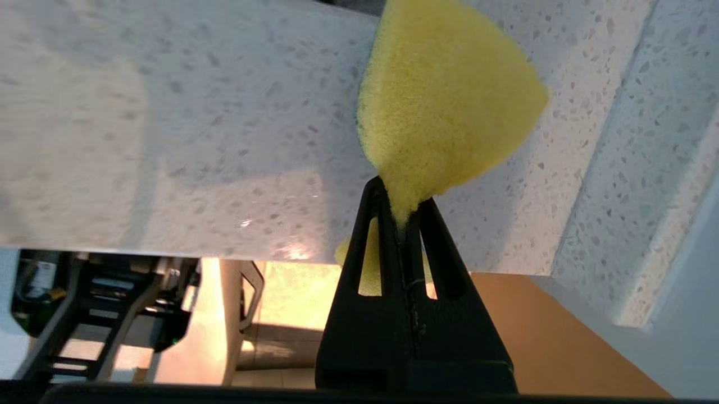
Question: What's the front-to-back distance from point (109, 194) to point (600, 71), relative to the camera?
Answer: Around 2.6 centimetres

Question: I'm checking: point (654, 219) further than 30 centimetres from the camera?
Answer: No

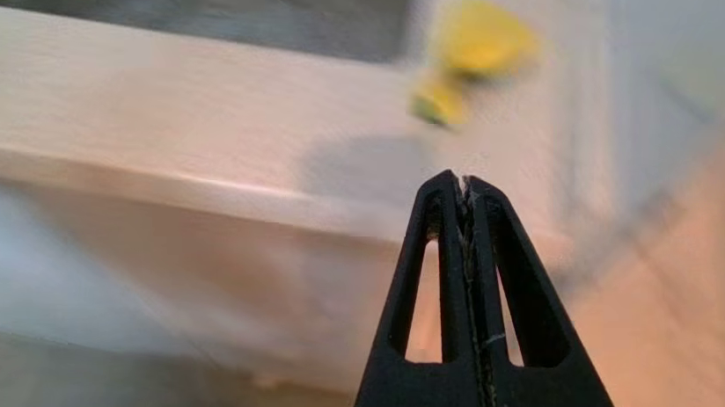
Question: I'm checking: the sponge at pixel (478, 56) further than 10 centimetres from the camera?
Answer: Yes

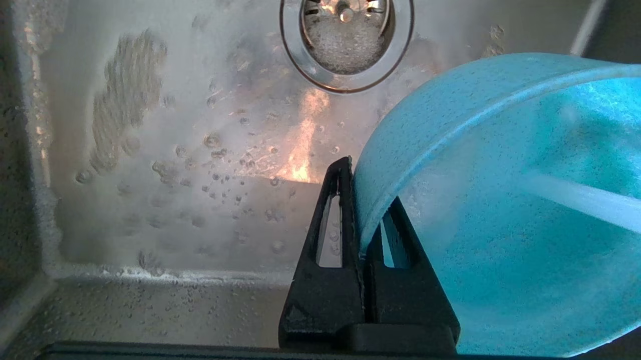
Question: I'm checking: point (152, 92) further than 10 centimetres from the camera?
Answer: Yes

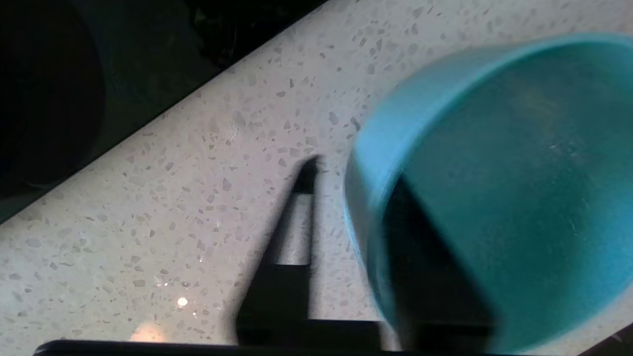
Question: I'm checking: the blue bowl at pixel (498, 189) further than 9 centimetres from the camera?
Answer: Yes

